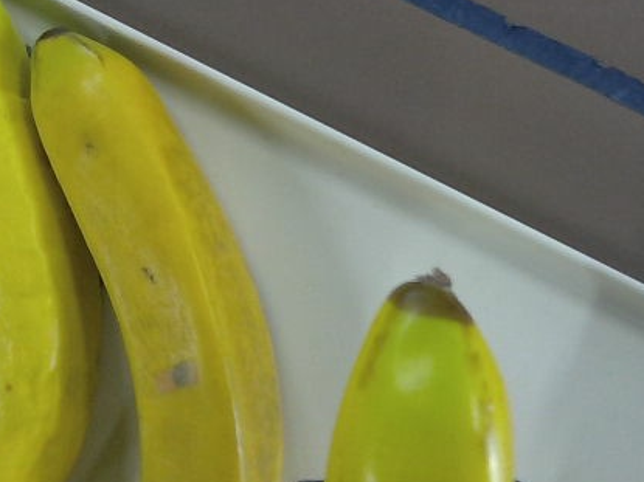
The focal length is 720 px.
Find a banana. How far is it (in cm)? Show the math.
Position in the image: (422, 428)
Endpoints: (346, 388), (505, 388)
Apparent size = 505 - 346 = 159 px
Actual size ≈ 3.2 cm
Depth = focal length × actual size / apparent size = 720 × 3.2 / 159 = 14.5 cm
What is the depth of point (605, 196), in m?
0.225
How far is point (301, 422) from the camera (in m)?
0.218
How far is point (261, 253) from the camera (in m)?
0.226
